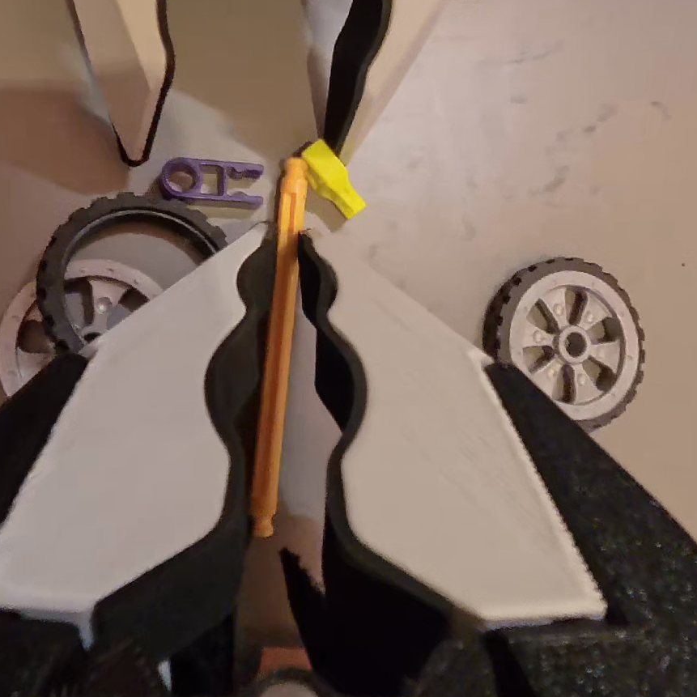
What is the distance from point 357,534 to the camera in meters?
0.073

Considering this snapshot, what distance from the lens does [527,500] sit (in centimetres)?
7.8

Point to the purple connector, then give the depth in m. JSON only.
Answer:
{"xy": [211, 180], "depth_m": 0.150}

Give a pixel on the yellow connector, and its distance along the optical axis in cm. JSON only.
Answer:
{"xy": [327, 177], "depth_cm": 15.2}

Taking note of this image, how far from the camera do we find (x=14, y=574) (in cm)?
6.5

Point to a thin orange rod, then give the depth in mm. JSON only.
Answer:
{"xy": [277, 349], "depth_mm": 148}

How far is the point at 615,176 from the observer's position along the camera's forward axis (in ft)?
0.623

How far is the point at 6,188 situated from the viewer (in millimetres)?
135

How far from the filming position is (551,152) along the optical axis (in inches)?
7.21

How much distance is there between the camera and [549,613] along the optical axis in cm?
6.7

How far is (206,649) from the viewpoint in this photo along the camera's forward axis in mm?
146
